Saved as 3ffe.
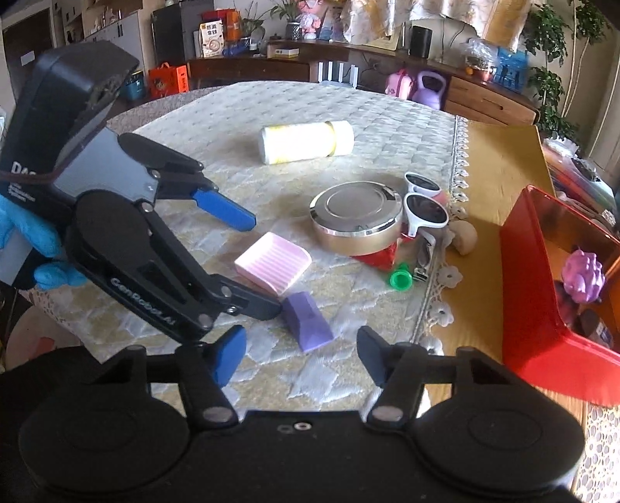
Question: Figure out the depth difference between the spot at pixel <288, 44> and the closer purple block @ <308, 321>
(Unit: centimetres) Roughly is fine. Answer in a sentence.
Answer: The front-to-back separation from the purple block @ <308, 321> back to the spot at pixel <288, 44> is 131 centimeters.

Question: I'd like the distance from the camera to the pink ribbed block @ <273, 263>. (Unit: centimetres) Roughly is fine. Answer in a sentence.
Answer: The distance from the camera to the pink ribbed block @ <273, 263> is 21 centimeters.

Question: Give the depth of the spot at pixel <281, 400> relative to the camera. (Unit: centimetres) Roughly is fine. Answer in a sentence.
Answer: The spot at pixel <281, 400> has a depth from the camera of 15 centimeters.

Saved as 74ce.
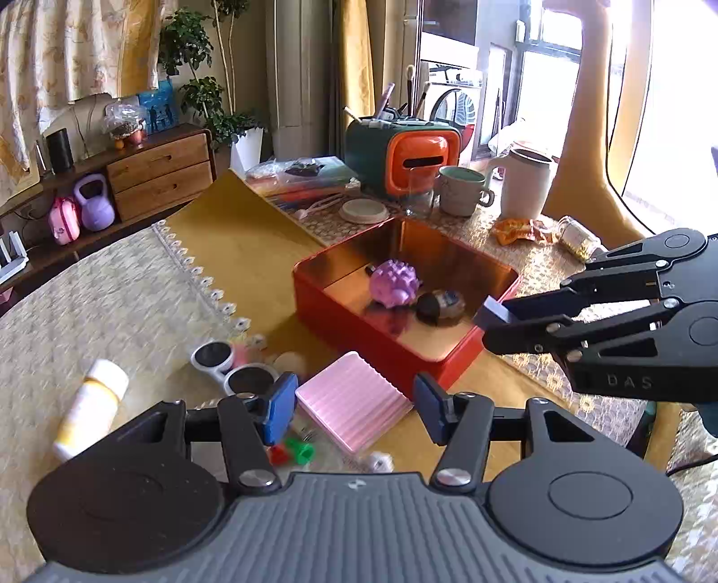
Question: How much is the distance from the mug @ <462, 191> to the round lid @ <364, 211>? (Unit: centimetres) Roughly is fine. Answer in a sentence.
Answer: The segment joining the mug @ <462, 191> and the round lid @ <364, 211> has a length of 18 centimeters.

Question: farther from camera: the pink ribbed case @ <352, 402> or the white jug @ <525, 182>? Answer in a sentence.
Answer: Of the two, the pink ribbed case @ <352, 402> and the white jug @ <525, 182>, the farther is the white jug.

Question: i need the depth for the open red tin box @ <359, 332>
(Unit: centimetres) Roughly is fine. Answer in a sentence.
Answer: The open red tin box @ <359, 332> appears at a camera distance of 29 centimeters.

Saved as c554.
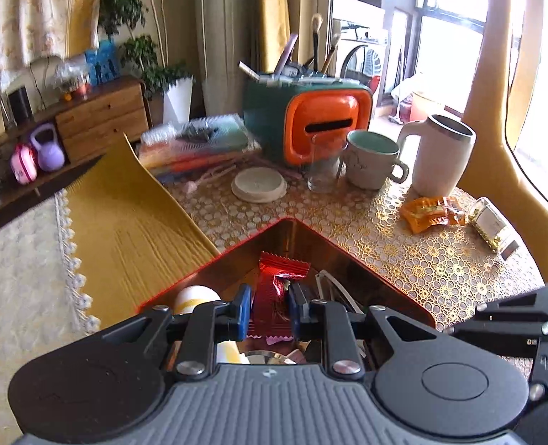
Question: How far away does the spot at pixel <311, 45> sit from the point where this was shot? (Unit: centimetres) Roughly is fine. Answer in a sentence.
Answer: The camera sees the spot at pixel <311, 45> at a depth of 128 centimeters.

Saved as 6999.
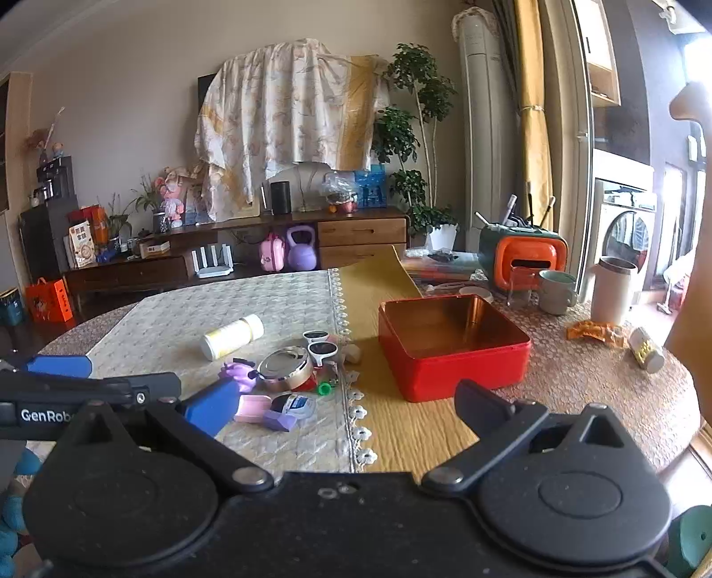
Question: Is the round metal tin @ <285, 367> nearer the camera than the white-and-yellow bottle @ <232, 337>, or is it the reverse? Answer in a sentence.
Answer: Weighing the round metal tin @ <285, 367> against the white-and-yellow bottle @ <232, 337> for camera distance, the nearer is the round metal tin.

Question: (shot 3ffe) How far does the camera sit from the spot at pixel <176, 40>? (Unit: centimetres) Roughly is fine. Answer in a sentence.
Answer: The estimated depth of the spot at pixel <176, 40> from the camera is 172 centimeters.

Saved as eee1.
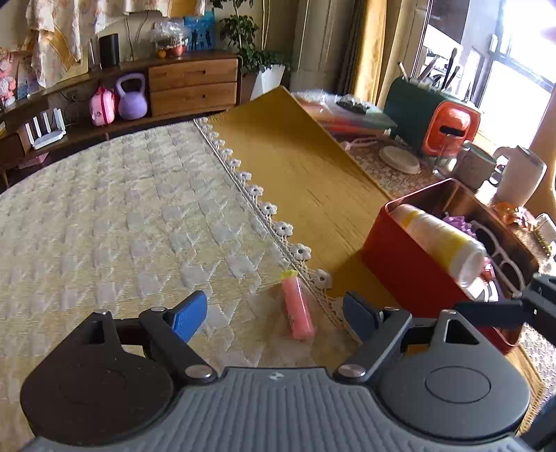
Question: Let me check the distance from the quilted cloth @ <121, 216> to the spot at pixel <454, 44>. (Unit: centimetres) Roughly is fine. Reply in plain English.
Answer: Straight-line distance, the quilted cloth @ <121, 216> to the spot at pixel <454, 44>: 232 centimeters.

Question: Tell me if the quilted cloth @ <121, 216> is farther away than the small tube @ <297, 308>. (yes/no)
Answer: yes

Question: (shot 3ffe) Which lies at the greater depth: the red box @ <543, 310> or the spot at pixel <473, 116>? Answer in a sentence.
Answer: Looking at the red box @ <543, 310> and the spot at pixel <473, 116>, the one further back is the spot at pixel <473, 116>.

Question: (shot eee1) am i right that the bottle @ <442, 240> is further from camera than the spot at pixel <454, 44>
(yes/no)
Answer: no

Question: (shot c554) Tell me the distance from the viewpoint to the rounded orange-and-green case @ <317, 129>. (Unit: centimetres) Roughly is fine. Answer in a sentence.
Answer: The camera depth at the rounded orange-and-green case @ <317, 129> is 39 centimeters.

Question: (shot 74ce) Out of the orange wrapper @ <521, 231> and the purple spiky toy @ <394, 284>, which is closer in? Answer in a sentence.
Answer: Of the orange wrapper @ <521, 231> and the purple spiky toy @ <394, 284>, the shallower in depth is the purple spiky toy.

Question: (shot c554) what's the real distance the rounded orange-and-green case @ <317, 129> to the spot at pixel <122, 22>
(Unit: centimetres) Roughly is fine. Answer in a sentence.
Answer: A straight line from the rounded orange-and-green case @ <317, 129> to the spot at pixel <122, 22> would be 142 centimeters long.

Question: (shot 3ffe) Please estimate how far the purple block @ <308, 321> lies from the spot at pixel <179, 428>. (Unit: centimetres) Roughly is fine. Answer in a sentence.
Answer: The distance of the purple block @ <308, 321> from the spot at pixel <179, 428> is about 13 centimeters.

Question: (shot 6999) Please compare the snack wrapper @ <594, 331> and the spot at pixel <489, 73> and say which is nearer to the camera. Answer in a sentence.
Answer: The snack wrapper @ <594, 331> and the spot at pixel <489, 73> differ in depth, and the closer of them is the snack wrapper @ <594, 331>.

